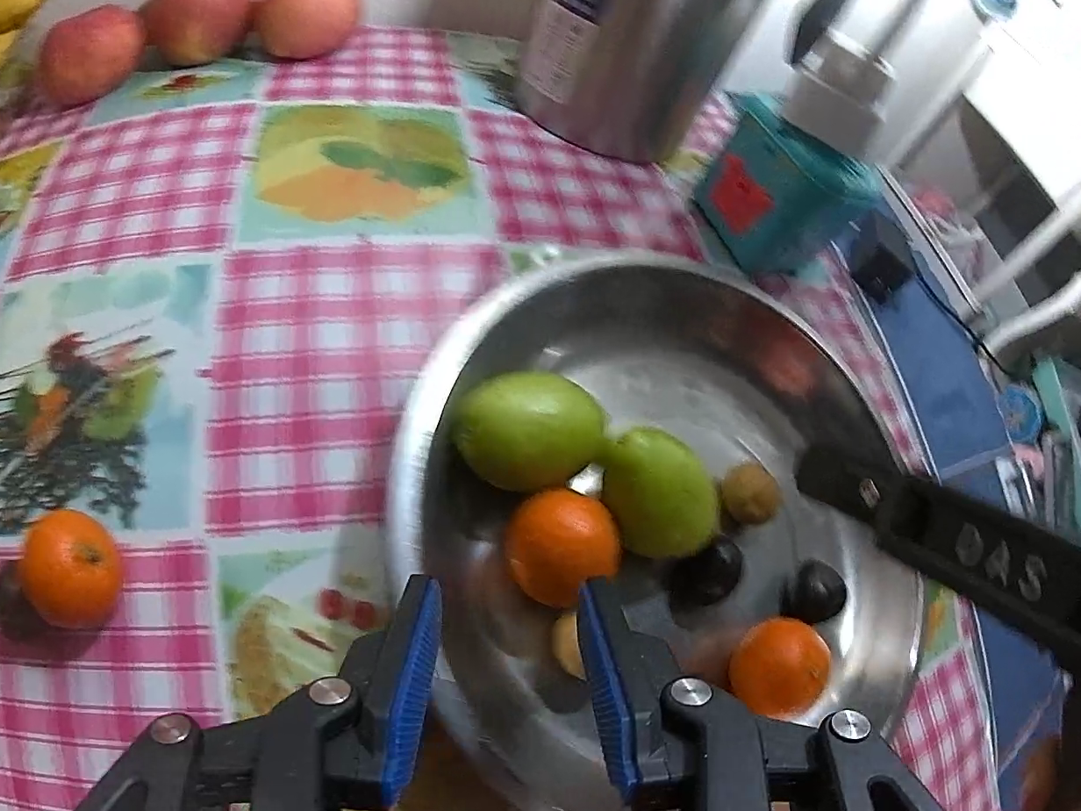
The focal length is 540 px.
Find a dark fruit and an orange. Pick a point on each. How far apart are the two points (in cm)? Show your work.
Dark fruit: at (812, 596), depth ≈ 18.3 cm
Orange: at (560, 541), depth ≈ 15.3 cm
Difference across the image ≈ 11.1 cm
Depth difference = 18.3 - 15.3 = 3.0 cm
Total distance = √(difference across the image² + depth difference²) = √(11.1² + 3.0²) = 11.5 cm
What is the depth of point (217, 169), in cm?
21.3
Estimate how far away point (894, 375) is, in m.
0.29
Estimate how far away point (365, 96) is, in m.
0.26
